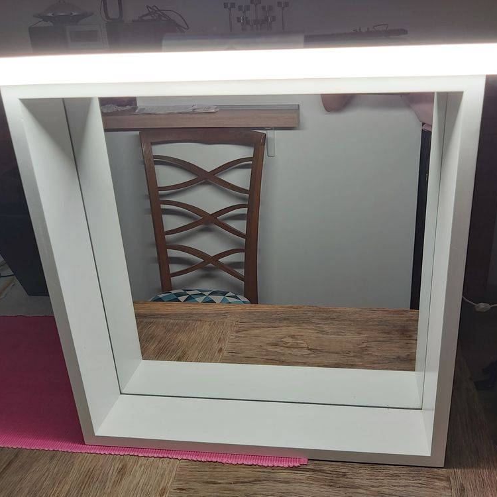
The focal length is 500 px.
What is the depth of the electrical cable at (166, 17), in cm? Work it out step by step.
Endpoints: (139, 15), (188, 29)
Actual size ≈ 21.4 cm
Size in pixels = √((188 - 139)² + (29 - 15)²) = 51 px
Distance from the camera = focal length · actual size / size in pixels = 500 · 21.4 / 51 = 209.8 cm
